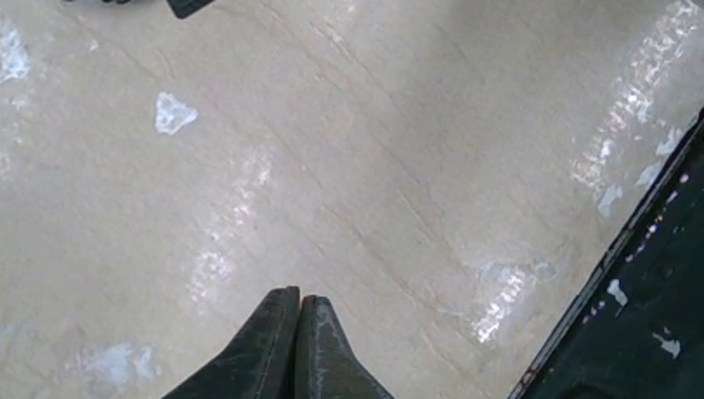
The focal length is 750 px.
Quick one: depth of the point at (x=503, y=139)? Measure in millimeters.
~297 millimetres

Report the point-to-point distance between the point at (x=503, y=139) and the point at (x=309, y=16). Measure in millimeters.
~91 millimetres

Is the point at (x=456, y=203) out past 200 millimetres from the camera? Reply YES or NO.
YES

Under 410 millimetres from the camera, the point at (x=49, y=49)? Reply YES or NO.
YES

